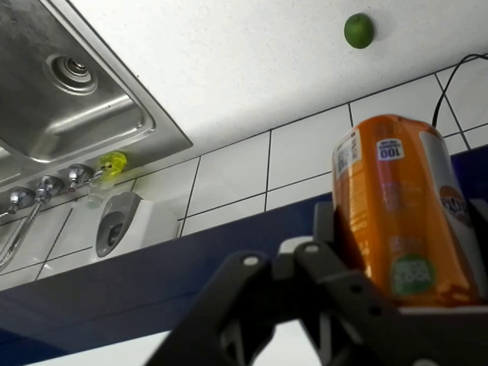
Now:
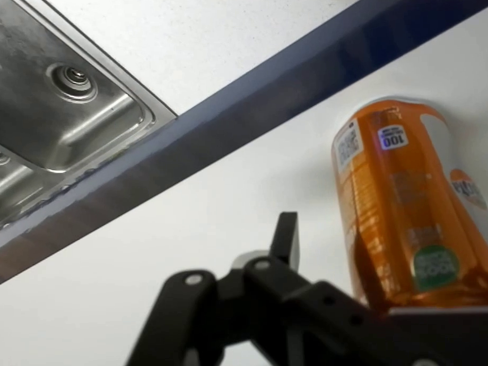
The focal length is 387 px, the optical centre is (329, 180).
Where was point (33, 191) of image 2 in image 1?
[9, 175]
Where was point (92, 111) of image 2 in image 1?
[87, 104]
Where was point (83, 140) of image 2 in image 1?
[73, 132]
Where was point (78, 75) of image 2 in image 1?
[78, 66]
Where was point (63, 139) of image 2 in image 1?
[51, 128]
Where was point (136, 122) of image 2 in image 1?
[135, 126]
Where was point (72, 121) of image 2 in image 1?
[64, 111]
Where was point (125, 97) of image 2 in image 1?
[126, 98]
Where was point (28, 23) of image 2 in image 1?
[39, 11]
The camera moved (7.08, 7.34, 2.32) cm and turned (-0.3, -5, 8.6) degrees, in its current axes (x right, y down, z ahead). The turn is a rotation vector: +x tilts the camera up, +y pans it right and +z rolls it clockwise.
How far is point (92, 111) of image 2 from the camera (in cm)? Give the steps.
Same point in image 1: (87, 104)
Lens distortion: small
With the camera's turn undone = (87, 104) rotated by (0.3, 5, -8.6) degrees = (123, 139)
Parallax in x = 123 − 92 = 31 px
Pixels from centre = 123 − 329 = -206 px
Depth = (focal length × move right − pixels from centre × move ahead) / parallax = (387 × 7.08 − (-206) × 2.32) / 31 = (2739.96 − (-477.92)) / 31 = 3217.88 / 31 = 103.8 cm
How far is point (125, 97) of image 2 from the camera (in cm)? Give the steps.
Same point in image 1: (126, 98)
Lens distortion: small
With the camera's turn undone = (126, 98) rotated by (0.3, 5, -8.6) degrees = (157, 127)
Parallax in x = 157 − 125 = 32 px
Pixels from centre = 157 − 329 = -172 px
Depth = (focal length × move right − pixels from centre × move ahead) / parallax = (387 × 7.08 − (-172) × 2.32) / 32 = (2739.96 − (-399.04)) / 32 = 3139 / 32 = 98.1 cm
